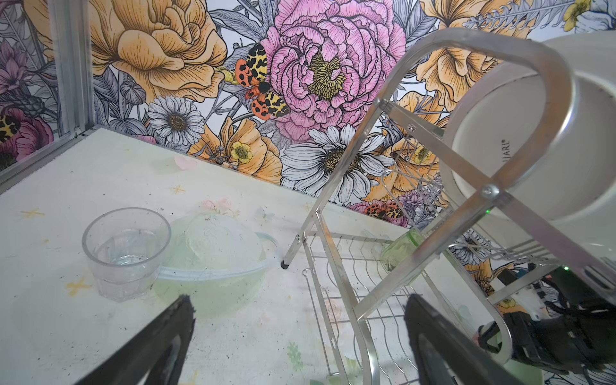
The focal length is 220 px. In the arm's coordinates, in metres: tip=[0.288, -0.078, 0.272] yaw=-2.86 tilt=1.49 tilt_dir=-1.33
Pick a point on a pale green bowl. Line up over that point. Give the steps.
Pale green bowl: at (213, 266)
Spot straight below the gripper: below the image
Gap right in the image ≈ -0.039 m
Gap up in the image ≈ 0.194 m
Image right, in the arm's axes = (cos(yaw), sin(yaw)) = (cos(-2.86), sin(-2.86)) = (-0.961, -0.278)
Image up, in the arm's axes = (-sin(yaw), cos(yaw)) = (0.278, -0.961)
Move = gap right * image right + gap up * image up = -0.039 * (-0.961, -0.278) + 0.194 * (0.278, -0.961) = (0.091, -0.176) m
Goal = tip + move = (0.288, -0.078) + (0.091, -0.176) = (0.379, -0.254) m
Length of the move = sqrt(0.091^2 + (-0.176)^2) = 0.198 m
Already lined up (within 0.02 m)? 0.198 >= 0.02, so no
